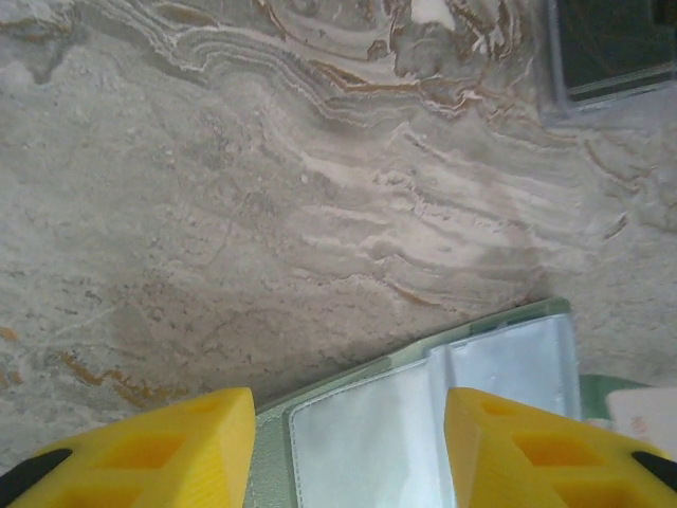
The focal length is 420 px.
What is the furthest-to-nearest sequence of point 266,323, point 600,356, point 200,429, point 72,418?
point 600,356, point 266,323, point 72,418, point 200,429

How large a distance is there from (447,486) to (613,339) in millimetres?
125

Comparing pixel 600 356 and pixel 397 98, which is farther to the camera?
pixel 600 356

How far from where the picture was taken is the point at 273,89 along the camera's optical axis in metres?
0.131

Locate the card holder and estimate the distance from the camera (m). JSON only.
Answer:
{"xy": [508, 365], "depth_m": 0.172}

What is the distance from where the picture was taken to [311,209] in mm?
136

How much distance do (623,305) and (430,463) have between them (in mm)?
144

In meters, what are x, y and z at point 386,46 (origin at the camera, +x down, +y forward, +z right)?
(-0.076, 0.151, 0.016)

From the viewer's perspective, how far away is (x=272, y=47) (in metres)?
0.130

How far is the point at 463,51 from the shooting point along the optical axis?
0.552 ft

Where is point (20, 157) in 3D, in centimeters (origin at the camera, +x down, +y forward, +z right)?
(-2.4, 10.0, -7.9)

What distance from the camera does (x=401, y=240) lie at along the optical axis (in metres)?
0.153

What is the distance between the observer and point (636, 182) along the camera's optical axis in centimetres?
22.7

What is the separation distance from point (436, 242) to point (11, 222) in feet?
0.431

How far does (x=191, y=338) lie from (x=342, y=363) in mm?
50

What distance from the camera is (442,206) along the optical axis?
0.162 meters

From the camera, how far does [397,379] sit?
148 mm

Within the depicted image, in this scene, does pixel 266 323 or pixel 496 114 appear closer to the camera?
pixel 266 323
